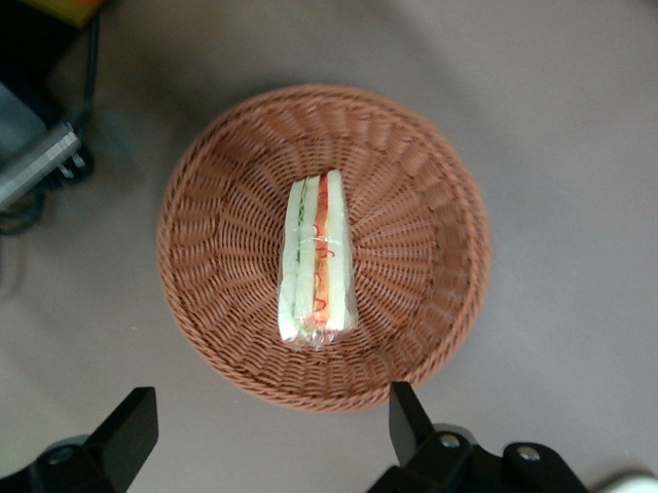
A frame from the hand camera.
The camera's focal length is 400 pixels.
Along the viewing direction, how far away is the basket near (x=414, y=202)?
1) 14.5 in 2) 6.7 in
1
Quick one: is the basket near (x=414, y=202) under 20 in wide?
1) No 2) Yes
2
